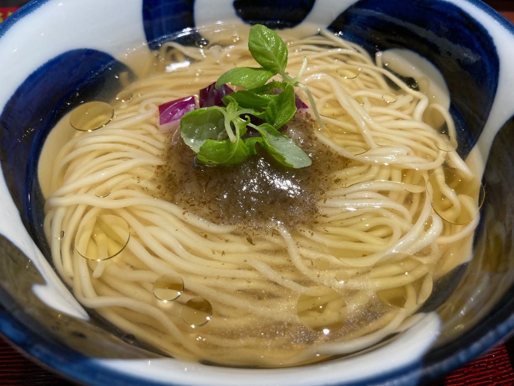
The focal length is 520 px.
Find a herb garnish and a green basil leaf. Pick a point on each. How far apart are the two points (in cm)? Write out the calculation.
Herb garnish: at (247, 103), depth ~ 16.0 cm
Green basil leaf: at (245, 77), depth ~ 15.9 cm
Difference across the image ~ 0.8 cm
Depth difference = 16.0 - 15.9 = 0.1 cm
Straight-line distance = sqrt(difference across the image**2 + depth difference**2) = sqrt(0.8**2 + 0.1**2) = 0.8 cm
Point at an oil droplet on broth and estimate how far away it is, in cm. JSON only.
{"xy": [455, 195], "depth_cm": 16.4}
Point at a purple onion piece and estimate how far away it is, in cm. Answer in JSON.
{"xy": [175, 113], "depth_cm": 18.0}
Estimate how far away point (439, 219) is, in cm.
16.0
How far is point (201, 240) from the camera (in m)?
0.16
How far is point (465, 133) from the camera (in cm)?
17.8
